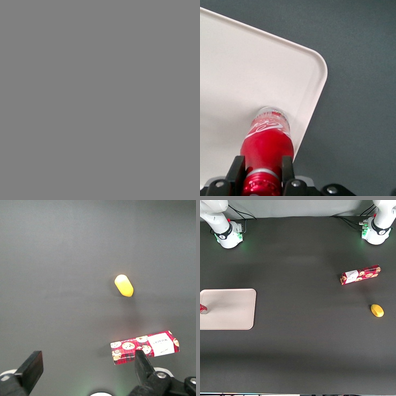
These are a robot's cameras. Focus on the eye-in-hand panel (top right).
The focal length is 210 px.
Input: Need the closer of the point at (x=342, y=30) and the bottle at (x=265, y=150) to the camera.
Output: bottle at (x=265, y=150)
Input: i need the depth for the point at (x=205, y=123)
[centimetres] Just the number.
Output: 29.5
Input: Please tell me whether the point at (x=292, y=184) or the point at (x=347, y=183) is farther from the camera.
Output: point at (x=347, y=183)
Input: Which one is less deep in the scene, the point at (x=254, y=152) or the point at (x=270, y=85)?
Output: point at (x=254, y=152)
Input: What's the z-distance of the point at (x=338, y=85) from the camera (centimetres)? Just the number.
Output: 30.7
